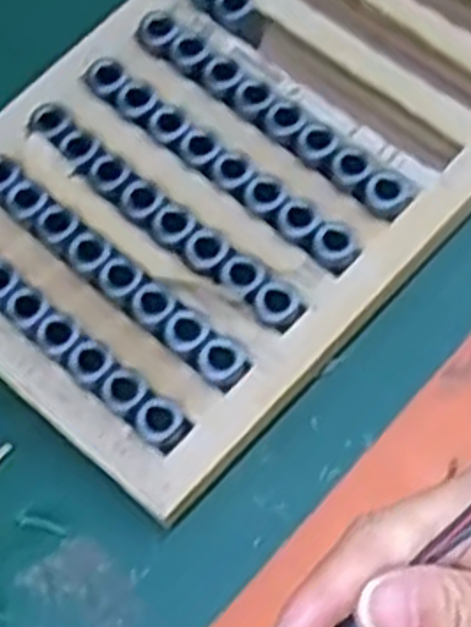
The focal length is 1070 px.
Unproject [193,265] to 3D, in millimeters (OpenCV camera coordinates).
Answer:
(-16, -18, 408)

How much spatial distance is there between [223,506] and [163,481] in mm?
28

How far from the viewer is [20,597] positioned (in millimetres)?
391

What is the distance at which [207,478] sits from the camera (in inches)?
15.13

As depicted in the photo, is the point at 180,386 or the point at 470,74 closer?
the point at 180,386

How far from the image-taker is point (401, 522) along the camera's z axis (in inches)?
11.38

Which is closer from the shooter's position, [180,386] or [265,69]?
[180,386]

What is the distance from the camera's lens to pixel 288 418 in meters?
0.408

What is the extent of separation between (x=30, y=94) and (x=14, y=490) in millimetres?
165

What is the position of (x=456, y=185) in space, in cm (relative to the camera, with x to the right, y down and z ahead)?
(8.7, -5.0, 42.0)

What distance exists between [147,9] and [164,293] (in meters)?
0.133

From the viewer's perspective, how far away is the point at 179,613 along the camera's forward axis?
383mm

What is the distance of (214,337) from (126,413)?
0.043 meters

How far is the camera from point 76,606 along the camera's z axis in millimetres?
388

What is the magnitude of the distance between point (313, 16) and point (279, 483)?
0.198 m

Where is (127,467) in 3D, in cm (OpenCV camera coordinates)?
(-3.9, 5.6, 38.7)

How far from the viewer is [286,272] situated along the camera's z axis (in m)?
0.406

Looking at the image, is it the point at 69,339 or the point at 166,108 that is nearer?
the point at 69,339

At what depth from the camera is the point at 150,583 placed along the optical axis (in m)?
0.388

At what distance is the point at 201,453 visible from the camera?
385 mm

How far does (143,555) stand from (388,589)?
0.459 feet
